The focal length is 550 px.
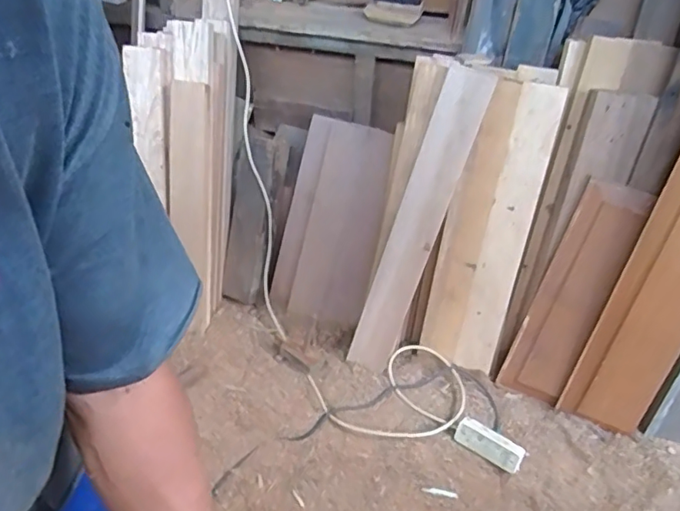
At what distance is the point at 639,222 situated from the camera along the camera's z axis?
1189 millimetres

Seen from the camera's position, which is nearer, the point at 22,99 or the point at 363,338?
the point at 22,99

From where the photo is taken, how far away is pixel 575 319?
135.9cm

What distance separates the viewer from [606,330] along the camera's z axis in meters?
1.347

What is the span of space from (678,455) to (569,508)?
1.076ft

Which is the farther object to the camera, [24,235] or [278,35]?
[278,35]

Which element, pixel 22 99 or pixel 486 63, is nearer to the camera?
pixel 22 99

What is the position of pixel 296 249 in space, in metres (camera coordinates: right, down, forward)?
(-0.129, -0.017, 1.620)

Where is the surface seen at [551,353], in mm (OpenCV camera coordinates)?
(541, 250, 1392)

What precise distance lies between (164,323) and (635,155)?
111.1cm

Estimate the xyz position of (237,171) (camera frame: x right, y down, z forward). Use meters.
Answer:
(-0.296, -0.243, 1.572)

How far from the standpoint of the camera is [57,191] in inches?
10.52

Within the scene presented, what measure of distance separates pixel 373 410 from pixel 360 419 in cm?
4.7

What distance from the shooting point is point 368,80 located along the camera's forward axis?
58.73 inches

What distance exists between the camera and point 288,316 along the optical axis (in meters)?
1.621

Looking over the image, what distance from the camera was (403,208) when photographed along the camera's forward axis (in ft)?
4.469

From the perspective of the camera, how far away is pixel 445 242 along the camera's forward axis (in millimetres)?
1366

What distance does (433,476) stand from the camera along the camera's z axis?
1271mm

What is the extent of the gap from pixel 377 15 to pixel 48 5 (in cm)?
127.4

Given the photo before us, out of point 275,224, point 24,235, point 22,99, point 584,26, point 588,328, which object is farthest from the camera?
point 275,224

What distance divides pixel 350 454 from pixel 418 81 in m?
0.880

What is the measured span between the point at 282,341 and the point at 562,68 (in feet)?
3.149

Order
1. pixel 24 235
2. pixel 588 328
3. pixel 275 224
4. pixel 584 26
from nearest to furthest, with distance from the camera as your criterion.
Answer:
pixel 24 235 → pixel 584 26 → pixel 588 328 → pixel 275 224
